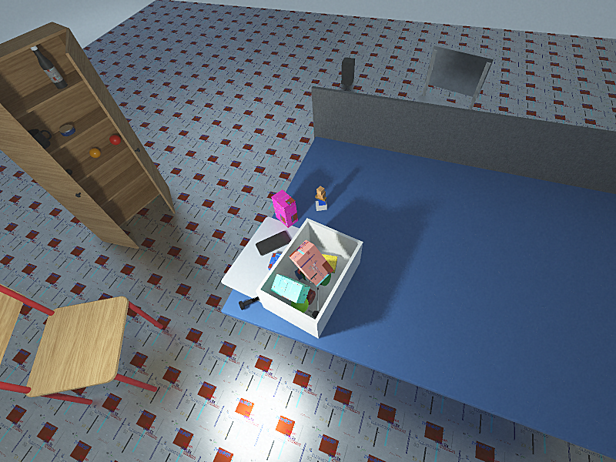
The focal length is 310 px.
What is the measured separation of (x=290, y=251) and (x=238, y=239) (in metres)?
1.25

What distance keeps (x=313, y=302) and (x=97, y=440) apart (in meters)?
1.53

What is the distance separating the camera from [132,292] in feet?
7.33

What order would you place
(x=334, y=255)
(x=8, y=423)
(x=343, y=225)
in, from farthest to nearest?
(x=8, y=423)
(x=343, y=225)
(x=334, y=255)

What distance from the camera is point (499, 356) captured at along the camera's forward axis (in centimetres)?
113.7

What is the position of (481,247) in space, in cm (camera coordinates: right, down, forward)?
(77.5, 7.4, 139.5)

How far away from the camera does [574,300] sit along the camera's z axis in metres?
1.23

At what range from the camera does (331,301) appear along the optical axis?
1.15 m

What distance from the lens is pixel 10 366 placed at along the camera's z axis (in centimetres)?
199.5

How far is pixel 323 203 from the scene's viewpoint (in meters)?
1.53

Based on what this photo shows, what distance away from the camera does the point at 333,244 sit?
136.8 centimetres

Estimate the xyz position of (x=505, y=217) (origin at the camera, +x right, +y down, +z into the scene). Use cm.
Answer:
(93.4, -6.4, 147.9)

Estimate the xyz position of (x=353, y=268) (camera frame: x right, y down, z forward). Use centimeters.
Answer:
(18.5, 15.4, 128.6)

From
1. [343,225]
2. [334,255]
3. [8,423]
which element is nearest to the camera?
[334,255]

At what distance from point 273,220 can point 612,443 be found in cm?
144.9

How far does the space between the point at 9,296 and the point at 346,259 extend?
157.5 cm

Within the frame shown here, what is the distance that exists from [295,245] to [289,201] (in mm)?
224

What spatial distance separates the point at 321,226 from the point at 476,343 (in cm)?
73.4

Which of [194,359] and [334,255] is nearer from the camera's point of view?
[334,255]

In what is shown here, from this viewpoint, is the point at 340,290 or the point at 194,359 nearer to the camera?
the point at 340,290

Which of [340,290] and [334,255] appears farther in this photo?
[334,255]

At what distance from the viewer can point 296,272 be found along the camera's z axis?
1343mm

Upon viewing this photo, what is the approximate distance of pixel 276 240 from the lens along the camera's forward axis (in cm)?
147.6
